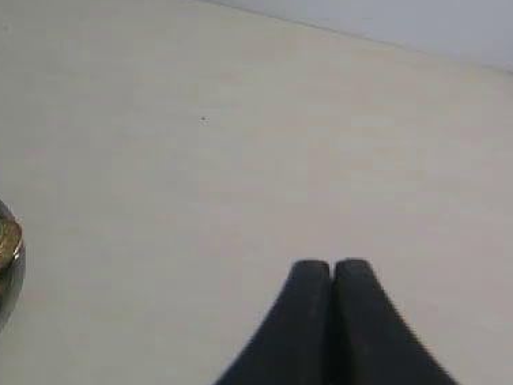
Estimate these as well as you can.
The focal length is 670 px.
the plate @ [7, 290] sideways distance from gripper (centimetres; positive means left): +15.1
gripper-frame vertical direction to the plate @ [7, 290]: down
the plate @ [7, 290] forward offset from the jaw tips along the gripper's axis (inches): 6.8
